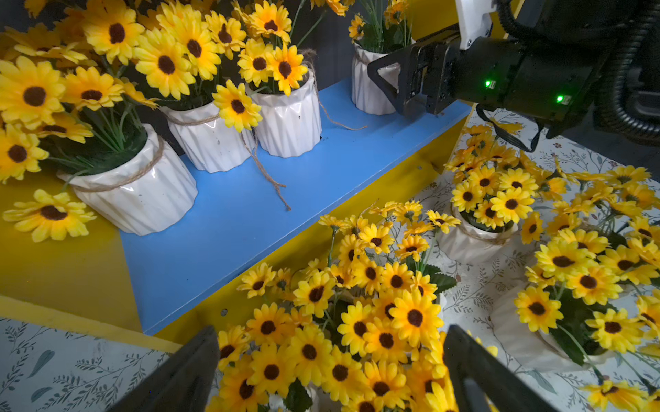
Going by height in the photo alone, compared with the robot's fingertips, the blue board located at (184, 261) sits higher.
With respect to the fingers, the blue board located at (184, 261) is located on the left.
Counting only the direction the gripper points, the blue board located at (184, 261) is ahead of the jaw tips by 12.4 cm.
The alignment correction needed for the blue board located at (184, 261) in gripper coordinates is 14.8 cm to the left and 6.5 cm down.
